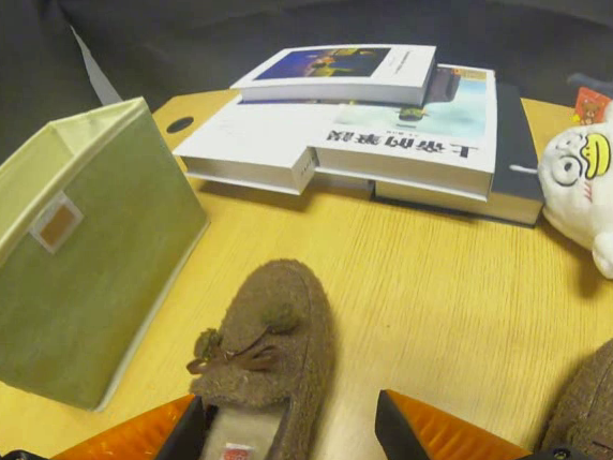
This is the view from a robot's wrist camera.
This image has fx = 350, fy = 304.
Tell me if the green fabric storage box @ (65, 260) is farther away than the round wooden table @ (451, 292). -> No.
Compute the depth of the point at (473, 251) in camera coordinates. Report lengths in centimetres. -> 29 cm.
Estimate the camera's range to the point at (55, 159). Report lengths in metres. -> 0.36 m.
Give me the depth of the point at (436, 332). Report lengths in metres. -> 0.24 m.
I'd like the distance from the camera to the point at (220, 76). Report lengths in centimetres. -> 73 cm.
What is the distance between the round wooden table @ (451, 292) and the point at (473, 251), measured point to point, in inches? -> 2 in.
